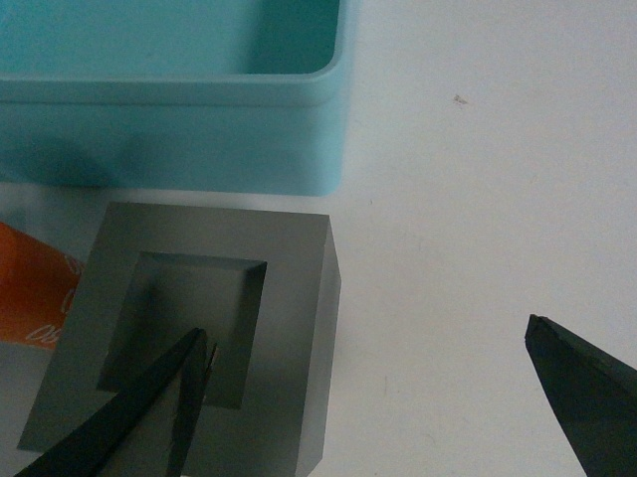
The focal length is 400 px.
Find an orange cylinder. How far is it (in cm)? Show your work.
Pixel: (38, 275)
Opposite edges: (24, 344), (42, 242)
Span in pixels = sqrt((42 - 24)^2 + (344 - 242)^2) = 104 px
Actual span: about 4.7 cm
Depth = focal length * actual span / span in pixels = 400 * 4.7 / 104 = 18.1 cm
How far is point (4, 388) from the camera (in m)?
0.221
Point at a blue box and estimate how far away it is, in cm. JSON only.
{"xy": [220, 94], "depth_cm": 15.6}
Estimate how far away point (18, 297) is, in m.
0.158
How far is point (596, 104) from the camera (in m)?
0.256
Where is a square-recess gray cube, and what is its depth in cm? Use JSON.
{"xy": [251, 277], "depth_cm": 15.2}
